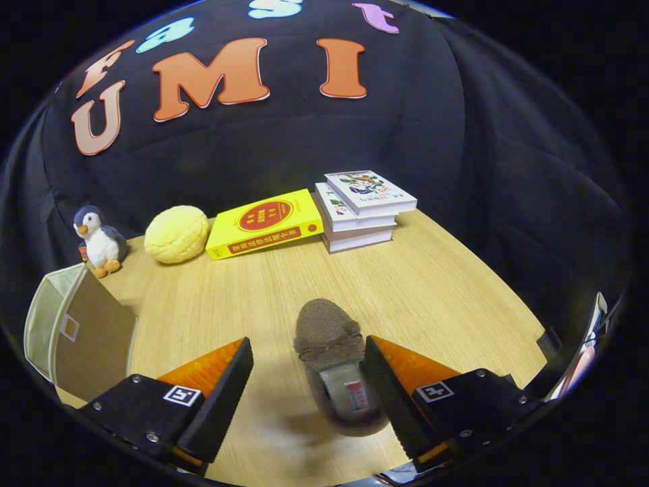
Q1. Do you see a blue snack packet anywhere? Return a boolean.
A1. false

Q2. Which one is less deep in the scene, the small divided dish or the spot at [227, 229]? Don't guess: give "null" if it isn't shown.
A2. null

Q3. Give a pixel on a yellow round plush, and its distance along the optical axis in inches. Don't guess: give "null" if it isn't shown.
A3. [177, 234], 16.3 inches

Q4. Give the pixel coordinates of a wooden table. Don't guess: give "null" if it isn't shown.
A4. [424, 284]

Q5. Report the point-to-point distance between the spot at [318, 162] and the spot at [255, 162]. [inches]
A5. 8.3 inches

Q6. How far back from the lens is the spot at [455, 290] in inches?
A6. 14.5 inches

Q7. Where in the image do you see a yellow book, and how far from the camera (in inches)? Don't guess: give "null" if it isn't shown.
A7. [265, 223], 19.3 inches

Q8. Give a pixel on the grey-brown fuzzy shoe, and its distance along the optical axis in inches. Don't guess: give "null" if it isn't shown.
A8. [336, 352], 8.3 inches

